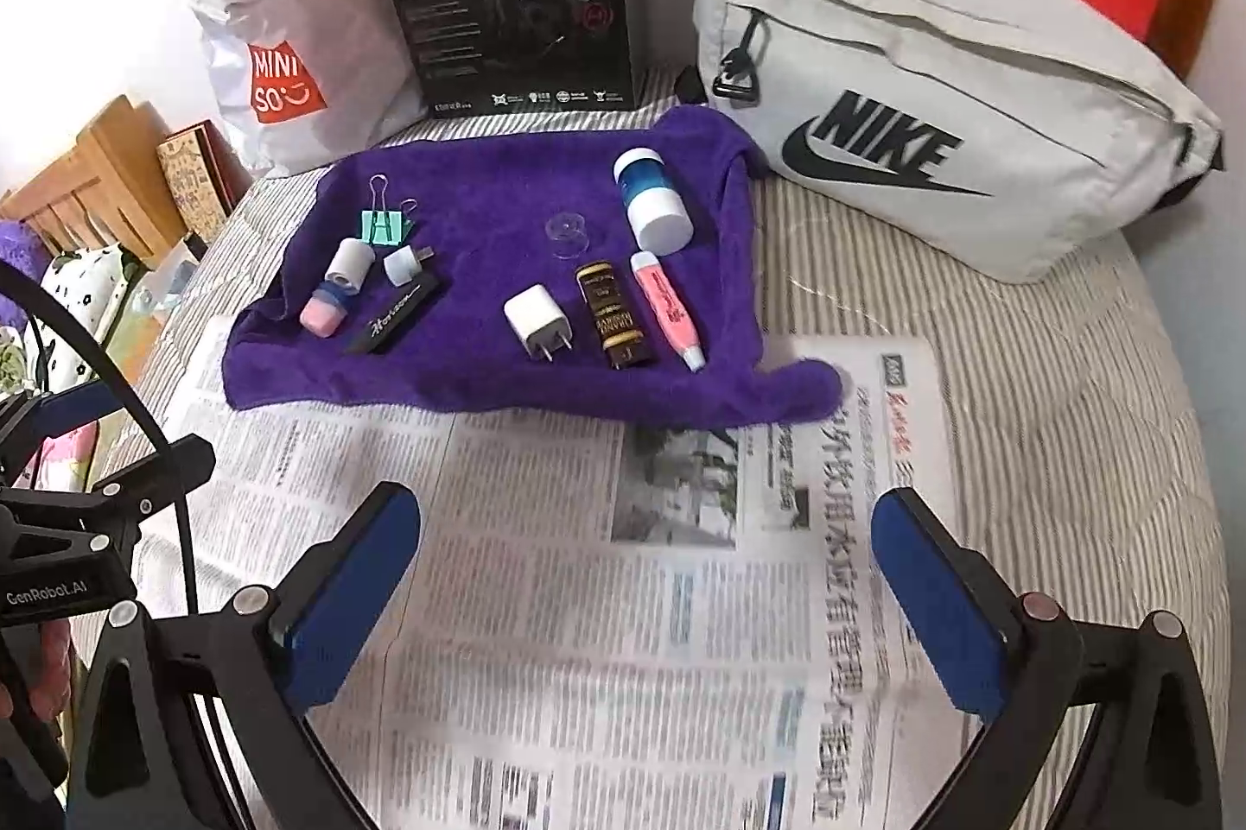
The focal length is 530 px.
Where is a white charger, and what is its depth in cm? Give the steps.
Pixel: (537, 319)
Opposite edges: (520, 293), (556, 349)
Span in the image = √((556 - 520)² + (349 - 293)²) = 67 px
Actual span ≈ 3.8 cm
Depth = focal length · actual span / span in the image = 530 · 3.8 / 67 = 30.1 cm
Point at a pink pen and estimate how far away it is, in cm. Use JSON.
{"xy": [652, 281], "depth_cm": 31.5}
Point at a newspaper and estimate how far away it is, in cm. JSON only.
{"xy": [643, 647], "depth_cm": 21.1}
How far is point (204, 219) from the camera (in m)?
0.67
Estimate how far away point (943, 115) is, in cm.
26.8
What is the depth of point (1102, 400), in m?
0.26
